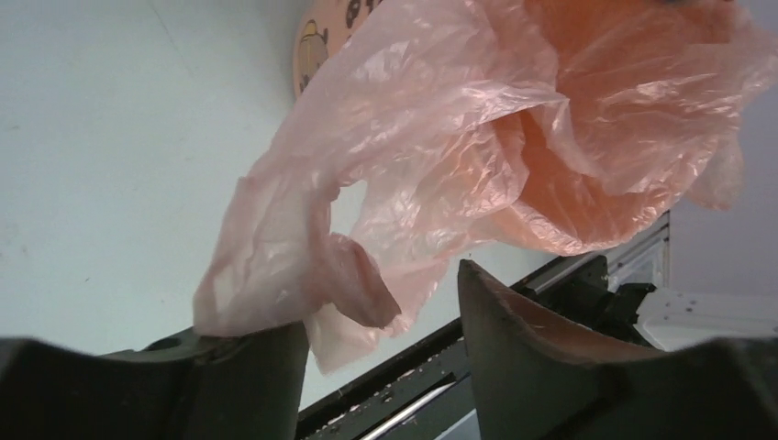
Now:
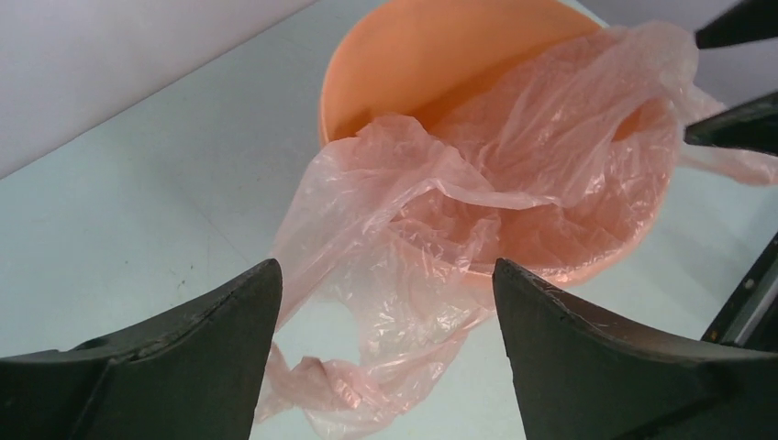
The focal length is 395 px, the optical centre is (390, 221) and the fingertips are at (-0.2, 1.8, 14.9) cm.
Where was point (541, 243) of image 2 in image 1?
[556, 194]
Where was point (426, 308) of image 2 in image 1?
[440, 220]
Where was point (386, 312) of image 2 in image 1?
[395, 206]
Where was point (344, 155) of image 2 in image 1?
out of view
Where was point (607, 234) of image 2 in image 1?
[611, 221]
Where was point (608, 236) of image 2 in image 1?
[611, 224]
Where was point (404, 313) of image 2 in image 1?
[409, 214]
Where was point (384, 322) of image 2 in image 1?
[384, 219]
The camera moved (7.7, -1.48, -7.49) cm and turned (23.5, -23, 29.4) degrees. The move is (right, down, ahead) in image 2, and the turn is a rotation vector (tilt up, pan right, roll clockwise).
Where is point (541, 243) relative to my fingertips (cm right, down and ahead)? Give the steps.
Match in image 1: (556, 194)
Lens distortion: small
With the camera's turn undone = (556, 194) rotated by (-23.5, 23, -29.4) degrees = (789, 216)
Shift in x = 789 - 541 = 248 px
Pixels from centre = 789 - 390 = 399 px
Depth = (focal length * move right - pixels from centre * move ahead) / shift = (395 * 7.7 - 399 * (-7.49)) / 248 = (3041.5 - (-2988.51)) / 248 = 6030.01 / 248 = 24.3 cm
Right of the camera = (x - centre x) * depth / focal length = (541 - 390) * 24.3 / 395 = 9.3 cm
Down from the camera = (y - centre y) * depth / focal length = (243 - 221) * 24.3 / 395 = 1.4 cm
Offset = (right, down, depth) - fingertips = (9.3, 1.4, 24.3) - (-0.2, 1.8, 14.9) = (9.5, -0.4, 9.4) cm
Between the fingers? no
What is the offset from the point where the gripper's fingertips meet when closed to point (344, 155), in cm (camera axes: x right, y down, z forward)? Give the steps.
Match in image 1: out of view, so can't triangulate
Depth by eye ≈ 23.4 cm
Right of the camera = (x - centre x) * depth / focal length = (344 - 390) * 23.4 / 395 = -2.7 cm
Down from the camera = (y - centre y) * depth / focal length = (155 - 221) * 23.4 / 395 = -3.9 cm
Offset = (right, down, depth) - fingertips = (-2.7, -3.9, 23.4) - (-0.2, 1.8, 14.9) = (-2.5, -5.7, 8.5) cm
Between the fingers? no
